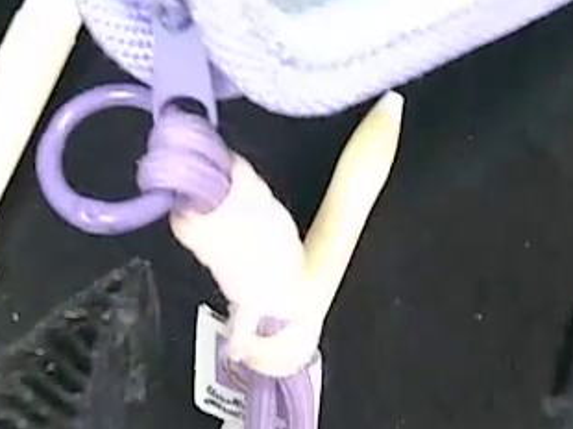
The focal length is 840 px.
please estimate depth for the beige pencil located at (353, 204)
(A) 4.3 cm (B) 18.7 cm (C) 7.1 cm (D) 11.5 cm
B

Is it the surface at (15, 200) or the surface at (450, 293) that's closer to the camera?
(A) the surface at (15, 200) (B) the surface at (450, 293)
A

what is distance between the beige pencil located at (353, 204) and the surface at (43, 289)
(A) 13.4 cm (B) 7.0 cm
B

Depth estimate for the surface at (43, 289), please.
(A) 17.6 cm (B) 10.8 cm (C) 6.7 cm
A

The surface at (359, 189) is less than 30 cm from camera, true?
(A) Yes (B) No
A

